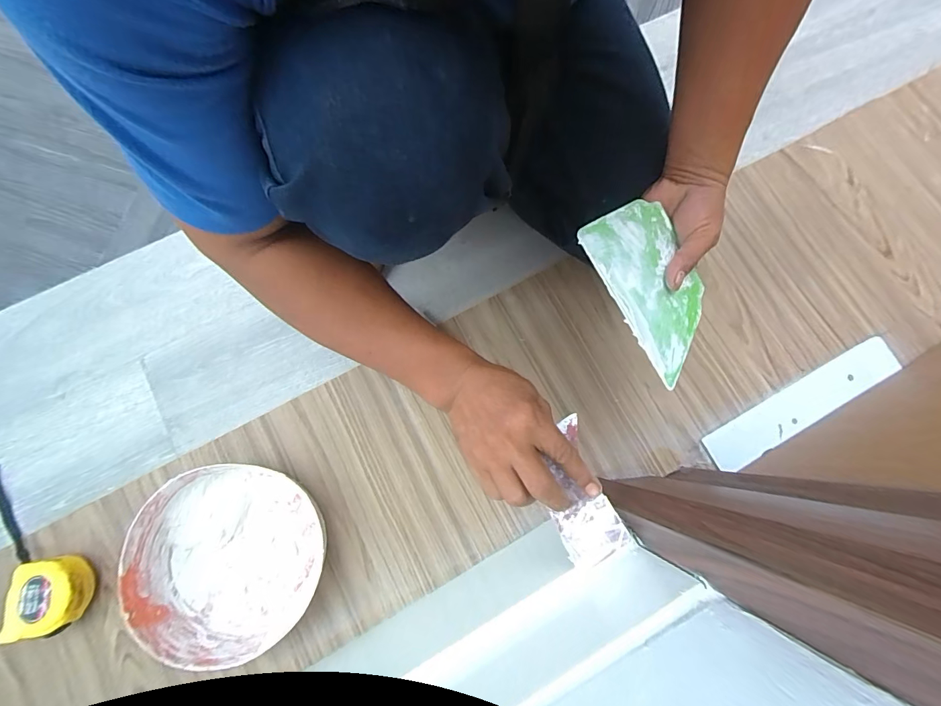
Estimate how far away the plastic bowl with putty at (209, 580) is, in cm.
48.6
